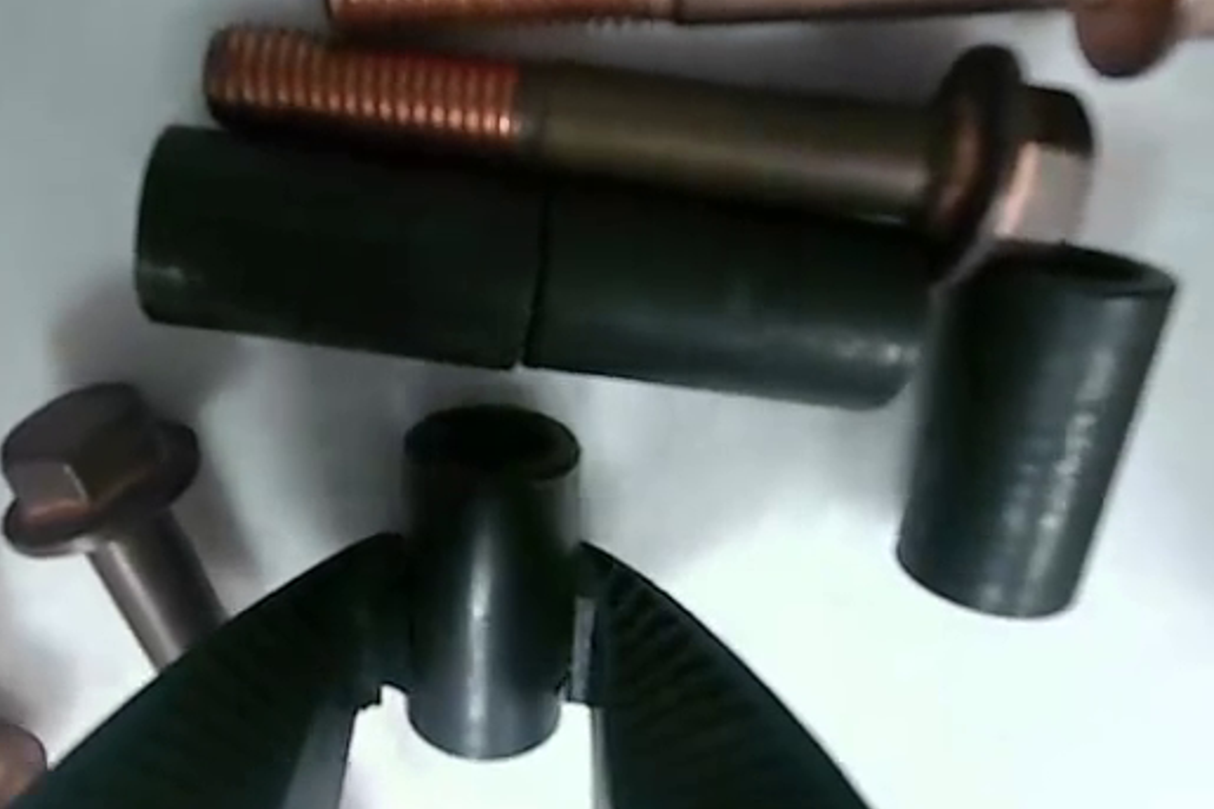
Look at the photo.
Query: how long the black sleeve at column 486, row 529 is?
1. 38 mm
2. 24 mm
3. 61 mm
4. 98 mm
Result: 1
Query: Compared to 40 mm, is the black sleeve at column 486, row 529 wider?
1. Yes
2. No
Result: 2
